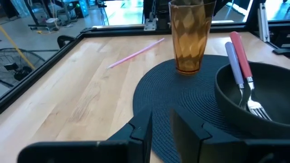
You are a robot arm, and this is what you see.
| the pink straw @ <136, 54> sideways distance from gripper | 4.5 centimeters to the left |
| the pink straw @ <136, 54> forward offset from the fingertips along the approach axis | 41.3 centimeters |
